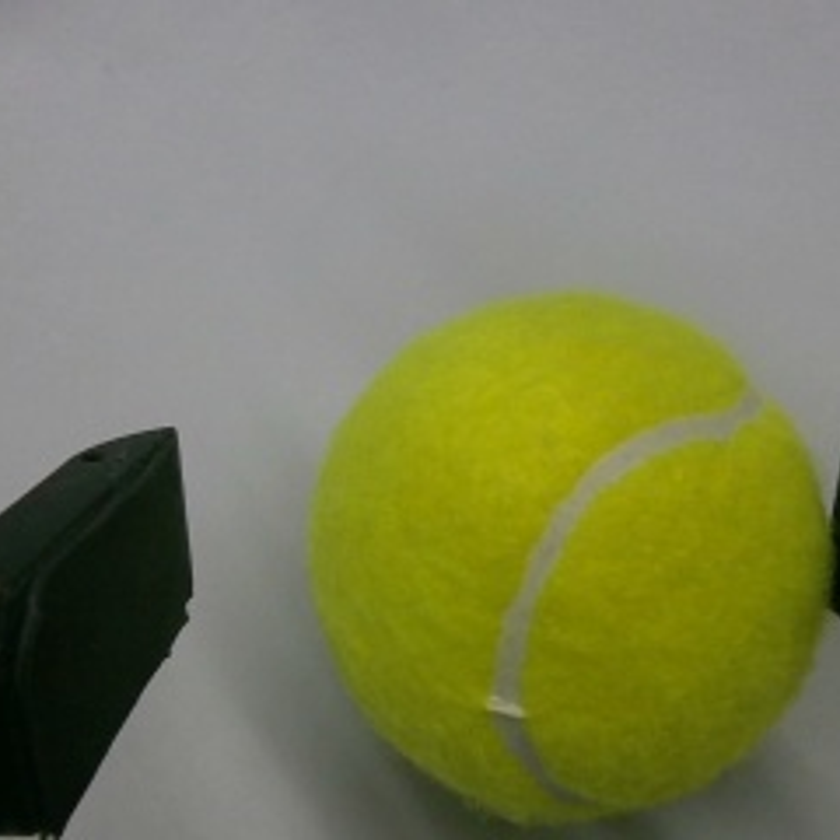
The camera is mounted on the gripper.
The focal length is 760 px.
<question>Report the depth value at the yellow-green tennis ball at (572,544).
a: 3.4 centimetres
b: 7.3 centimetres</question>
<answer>b</answer>
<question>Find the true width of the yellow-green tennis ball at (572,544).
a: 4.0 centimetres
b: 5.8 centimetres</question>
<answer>b</answer>
